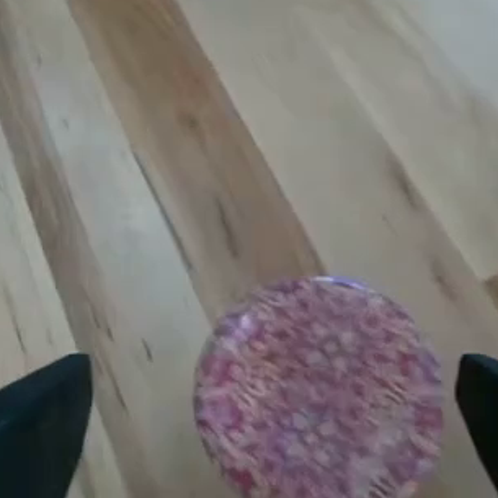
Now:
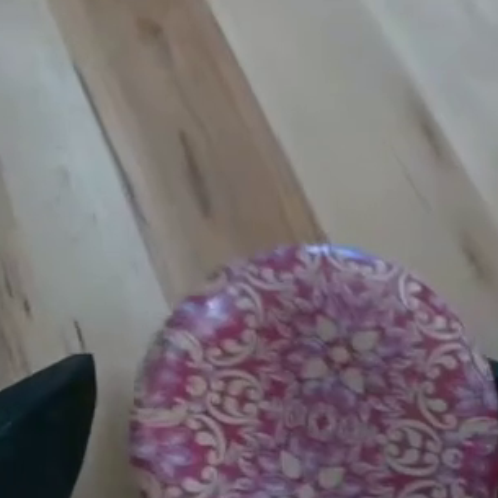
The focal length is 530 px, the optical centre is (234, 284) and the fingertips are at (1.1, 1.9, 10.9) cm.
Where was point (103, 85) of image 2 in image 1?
[155, 166]
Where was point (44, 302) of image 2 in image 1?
[121, 329]
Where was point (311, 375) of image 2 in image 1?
[312, 361]
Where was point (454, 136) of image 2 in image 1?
[422, 185]
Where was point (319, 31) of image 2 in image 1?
[315, 114]
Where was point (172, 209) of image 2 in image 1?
[209, 254]
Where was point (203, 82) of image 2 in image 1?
[229, 159]
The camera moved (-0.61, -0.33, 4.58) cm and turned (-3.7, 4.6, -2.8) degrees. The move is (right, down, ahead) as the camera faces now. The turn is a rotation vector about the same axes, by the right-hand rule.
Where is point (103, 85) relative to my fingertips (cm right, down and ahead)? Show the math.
In image 1: (155, 166)
Lens distortion: small
Corrected for the turn = (155, 166) rotated by (3.7, -4.6, 2.8) degrees = (116, 122)
Parallax in y = 122 - 85 = 37 px
Pixels from centre = 122 - 284 = -162 px
Depth = (focal length × move down - pixels from centre × move ahead) / parallax = (530 × (-0.33) - (-162) × 4.58) / 37 = (-174.9 - (-741.96)) / 37 = 567.06 / 37 = 15.3 cm
Right of the camera = (x - centre x) × depth / focal length = (103 - 234) × 15.3 / 530 = -3.8 cm
Down from the camera = (y - centre y) × depth / focal length = (85 - 284) × 15.3 / 530 = -5.7 cm
From the fingertips = (right, down, depth) - fingertips = (-3.8, -5.7, 15.3) - (1.1, 1.9, 10.9) = (-4.9, -7.6, 4.4) cm
Would the fingertips close on that exact spot? no
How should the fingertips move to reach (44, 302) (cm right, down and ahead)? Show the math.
In image 1: (121, 329)
Lens distortion: small
Corrected for the turn = (121, 329) rotated by (3.7, -4.6, 2.8) degrees = (75, 289)
Parallax in x = 75 - 44 = 31 px
Pixels from centre = 75 - 234 = -159 px
Depth = (focal length × move right - pixels from centre × move ahead) / parallax = (530 × (-0.61) - (-159) × 4.58) / 31 = (-323.3 - (-728.22)) / 31 = 404.92 / 31 = 13.1 cm
Right of the camera = (x - centre x) × depth / focal length = (44 - 234) × 13.1 / 530 = -4.7 cm
Down from the camera = (y - centre y) × depth / focal length = (302 - 284) × 13.1 / 530 = 0.4 cm
From the fingertips = (right, down, depth) - fingertips = (-4.7, 0.4, 13.1) - (1.1, 1.9, 10.9) = (-5.8, -1.5, 2.2) cm
Would the fingertips close on that exact spot? no
